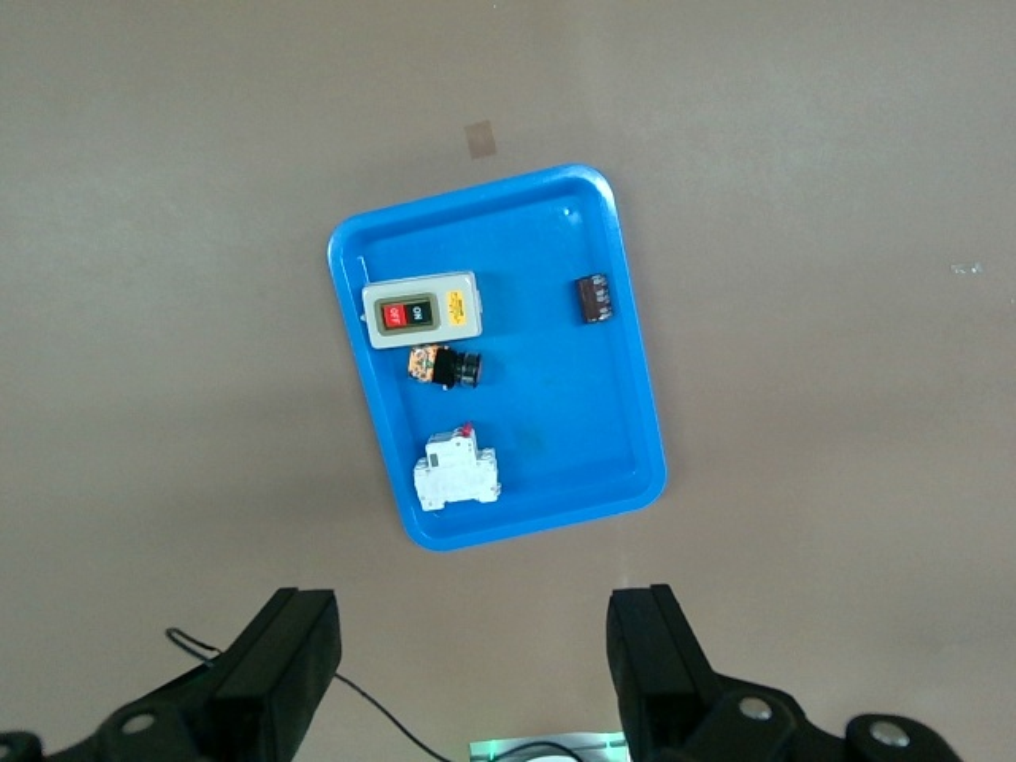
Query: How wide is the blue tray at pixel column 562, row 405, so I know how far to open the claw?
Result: ~26.2 cm
